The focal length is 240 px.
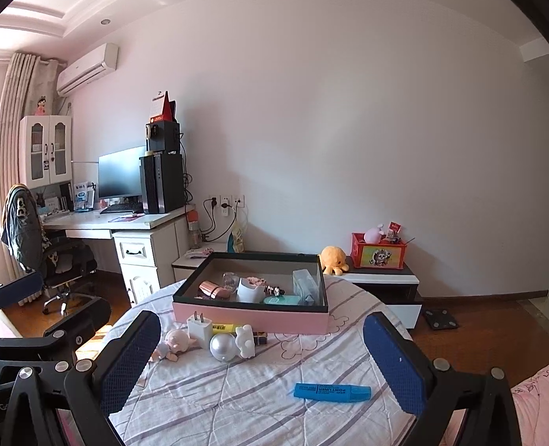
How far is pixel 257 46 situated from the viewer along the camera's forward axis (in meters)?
1.393

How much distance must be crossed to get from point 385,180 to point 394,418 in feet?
4.924

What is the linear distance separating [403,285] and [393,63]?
148.0 centimetres

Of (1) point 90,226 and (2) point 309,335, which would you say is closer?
(2) point 309,335

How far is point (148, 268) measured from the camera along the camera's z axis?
1.225 meters

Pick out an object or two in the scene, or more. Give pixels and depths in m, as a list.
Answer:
- blue highlighter (332, 392): 0.248 m

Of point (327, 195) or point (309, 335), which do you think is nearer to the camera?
point (309, 335)

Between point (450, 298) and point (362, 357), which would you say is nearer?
point (362, 357)

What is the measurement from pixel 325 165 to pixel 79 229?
1.697m

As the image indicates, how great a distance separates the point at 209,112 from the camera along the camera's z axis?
1535mm

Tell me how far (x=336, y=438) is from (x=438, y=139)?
5.935ft

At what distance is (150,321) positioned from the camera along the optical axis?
9.1cm

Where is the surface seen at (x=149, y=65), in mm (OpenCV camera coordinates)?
(-987, -1331, 1501)

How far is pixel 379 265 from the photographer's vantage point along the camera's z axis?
4.530 feet

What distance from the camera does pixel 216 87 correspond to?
1.494 metres

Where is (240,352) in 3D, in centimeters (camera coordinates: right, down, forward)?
(-5.0, 19.2, 32.2)

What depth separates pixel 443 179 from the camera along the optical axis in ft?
4.611

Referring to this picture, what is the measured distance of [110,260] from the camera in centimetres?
196.4
